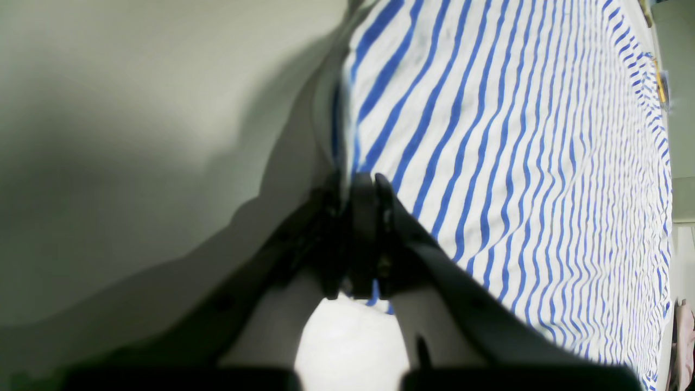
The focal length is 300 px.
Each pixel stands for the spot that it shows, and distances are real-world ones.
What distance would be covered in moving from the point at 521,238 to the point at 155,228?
21.4 centimetres

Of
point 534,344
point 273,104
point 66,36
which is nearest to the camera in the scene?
point 534,344

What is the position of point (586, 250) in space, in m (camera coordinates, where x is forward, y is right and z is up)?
(0.269, 0.214, -0.047)

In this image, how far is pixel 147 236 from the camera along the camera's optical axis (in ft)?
0.288

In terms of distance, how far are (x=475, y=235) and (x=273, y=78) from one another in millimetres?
139

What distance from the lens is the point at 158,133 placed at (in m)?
0.090

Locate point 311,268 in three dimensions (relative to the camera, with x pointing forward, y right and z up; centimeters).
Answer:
(8.5, -1.2, -2.0)

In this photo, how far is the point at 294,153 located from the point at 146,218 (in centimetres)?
5.4

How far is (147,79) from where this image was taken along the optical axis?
8.9 centimetres

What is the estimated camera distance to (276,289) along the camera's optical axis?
0.067m

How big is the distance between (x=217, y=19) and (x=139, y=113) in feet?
0.143

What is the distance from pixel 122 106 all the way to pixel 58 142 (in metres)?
0.018

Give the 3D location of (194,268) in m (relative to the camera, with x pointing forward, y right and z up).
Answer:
(0.094, -0.051, -0.022)

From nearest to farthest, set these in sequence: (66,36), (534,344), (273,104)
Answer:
(534,344), (66,36), (273,104)

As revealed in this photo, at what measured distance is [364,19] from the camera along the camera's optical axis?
13.3 cm

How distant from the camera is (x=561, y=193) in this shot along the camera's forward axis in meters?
0.243

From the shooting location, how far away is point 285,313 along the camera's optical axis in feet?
0.242

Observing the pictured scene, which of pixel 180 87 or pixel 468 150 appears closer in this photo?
pixel 180 87

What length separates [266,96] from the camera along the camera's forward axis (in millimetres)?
111

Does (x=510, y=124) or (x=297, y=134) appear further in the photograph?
(x=510, y=124)

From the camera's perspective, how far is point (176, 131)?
0.305 feet

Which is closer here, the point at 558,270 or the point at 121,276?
the point at 121,276
